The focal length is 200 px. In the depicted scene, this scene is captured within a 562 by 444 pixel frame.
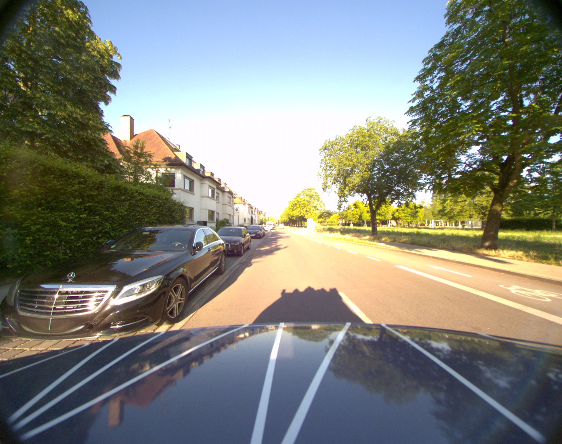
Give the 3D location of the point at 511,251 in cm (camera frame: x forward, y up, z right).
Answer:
(859, -119, 997)

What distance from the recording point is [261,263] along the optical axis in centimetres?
855

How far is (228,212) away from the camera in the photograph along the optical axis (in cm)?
3339

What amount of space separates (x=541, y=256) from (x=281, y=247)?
11621 mm

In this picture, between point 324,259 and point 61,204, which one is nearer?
point 61,204

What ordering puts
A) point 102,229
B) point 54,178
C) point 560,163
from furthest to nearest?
point 560,163, point 102,229, point 54,178

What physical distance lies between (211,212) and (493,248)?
2539 centimetres

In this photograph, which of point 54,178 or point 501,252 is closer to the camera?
point 54,178

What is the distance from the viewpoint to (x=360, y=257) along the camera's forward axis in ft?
30.6

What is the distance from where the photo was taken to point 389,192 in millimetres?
15764

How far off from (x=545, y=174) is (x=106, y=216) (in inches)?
695

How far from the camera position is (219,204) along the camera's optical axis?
100 ft

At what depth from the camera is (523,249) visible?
392 inches

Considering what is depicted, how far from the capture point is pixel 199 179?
2280cm

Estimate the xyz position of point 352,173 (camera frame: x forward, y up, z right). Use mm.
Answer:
(16787, 4321, 5940)

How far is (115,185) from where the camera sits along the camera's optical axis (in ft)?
23.3

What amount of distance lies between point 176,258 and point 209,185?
2212 centimetres

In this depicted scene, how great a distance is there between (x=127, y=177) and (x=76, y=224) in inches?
311

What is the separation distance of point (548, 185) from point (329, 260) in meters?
10.2

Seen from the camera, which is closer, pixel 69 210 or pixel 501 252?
pixel 69 210

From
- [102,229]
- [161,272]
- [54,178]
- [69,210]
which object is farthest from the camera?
[102,229]

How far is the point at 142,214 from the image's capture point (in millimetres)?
8447

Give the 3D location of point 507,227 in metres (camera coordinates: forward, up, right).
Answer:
(34.32, -0.50, 39.16)
